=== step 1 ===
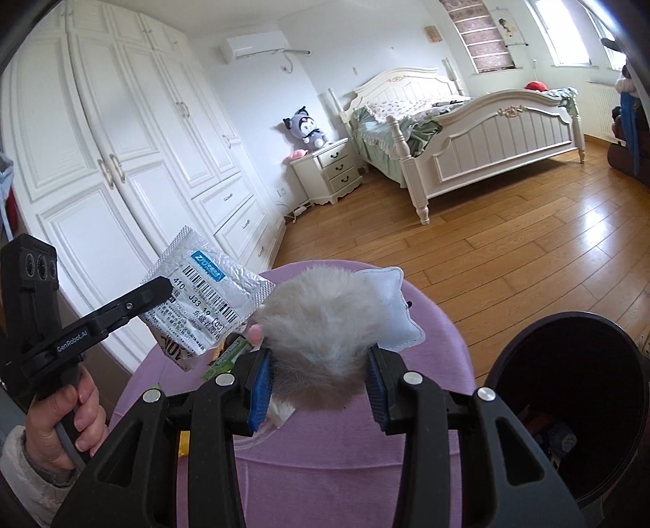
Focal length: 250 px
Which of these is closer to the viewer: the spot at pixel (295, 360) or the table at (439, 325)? The spot at pixel (295, 360).
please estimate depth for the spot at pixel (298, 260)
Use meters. Around 1.851 meters.
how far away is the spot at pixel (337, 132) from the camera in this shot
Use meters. Around 2.974 meters.
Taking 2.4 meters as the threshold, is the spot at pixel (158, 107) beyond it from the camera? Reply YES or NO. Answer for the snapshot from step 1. NO.
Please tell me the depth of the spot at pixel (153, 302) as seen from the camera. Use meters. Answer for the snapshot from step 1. Around 0.157 meters.
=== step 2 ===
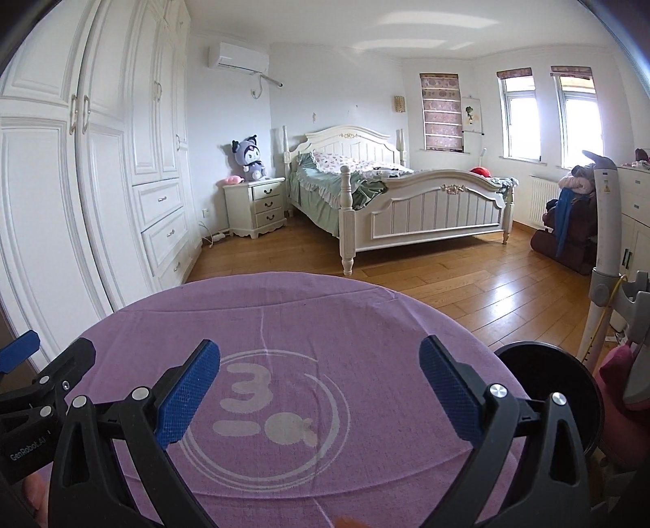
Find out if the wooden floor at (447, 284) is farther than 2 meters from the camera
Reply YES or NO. NO.
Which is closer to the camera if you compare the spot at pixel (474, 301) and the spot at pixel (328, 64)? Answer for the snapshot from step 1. The spot at pixel (474, 301).
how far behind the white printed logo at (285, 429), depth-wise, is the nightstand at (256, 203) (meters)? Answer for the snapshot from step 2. Around 2.355 meters.
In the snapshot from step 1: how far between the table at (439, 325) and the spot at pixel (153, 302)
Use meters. Around 0.245 meters.
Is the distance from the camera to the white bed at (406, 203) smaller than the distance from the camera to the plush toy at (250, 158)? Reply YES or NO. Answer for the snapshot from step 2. YES.
